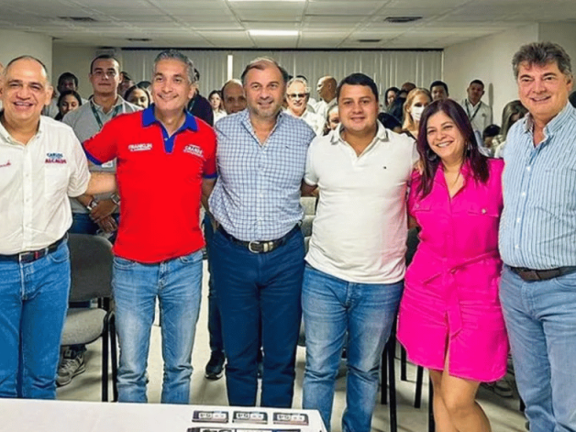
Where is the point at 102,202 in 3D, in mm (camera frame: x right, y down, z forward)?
(-945, -70, 3878)

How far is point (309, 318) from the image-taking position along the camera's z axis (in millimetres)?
3049

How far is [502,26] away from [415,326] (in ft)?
30.7

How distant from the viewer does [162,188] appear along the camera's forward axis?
9.55ft

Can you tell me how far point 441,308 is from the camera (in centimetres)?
276

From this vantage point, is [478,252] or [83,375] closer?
[478,252]

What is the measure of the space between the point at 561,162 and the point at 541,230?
0.23m

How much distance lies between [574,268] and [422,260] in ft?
1.71

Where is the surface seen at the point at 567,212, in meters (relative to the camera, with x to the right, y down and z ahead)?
(0.90, -0.01, 2.54)

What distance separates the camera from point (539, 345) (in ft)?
8.69

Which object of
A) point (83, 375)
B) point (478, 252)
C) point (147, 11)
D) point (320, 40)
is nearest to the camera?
point (478, 252)

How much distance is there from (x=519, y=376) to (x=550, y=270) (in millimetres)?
440

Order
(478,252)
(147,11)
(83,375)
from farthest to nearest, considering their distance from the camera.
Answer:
(147,11), (83,375), (478,252)

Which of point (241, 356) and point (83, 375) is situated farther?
point (83, 375)

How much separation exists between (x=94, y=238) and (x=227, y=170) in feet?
4.01

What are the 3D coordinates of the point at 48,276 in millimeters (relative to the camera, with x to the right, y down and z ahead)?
(-893, 226, 2827)

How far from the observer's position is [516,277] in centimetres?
265

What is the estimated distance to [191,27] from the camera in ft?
37.4

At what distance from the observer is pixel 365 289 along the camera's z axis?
295cm

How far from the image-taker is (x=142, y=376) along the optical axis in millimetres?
3016

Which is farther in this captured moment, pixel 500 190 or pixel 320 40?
pixel 320 40

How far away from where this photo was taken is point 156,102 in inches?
116

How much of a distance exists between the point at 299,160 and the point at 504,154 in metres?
0.76
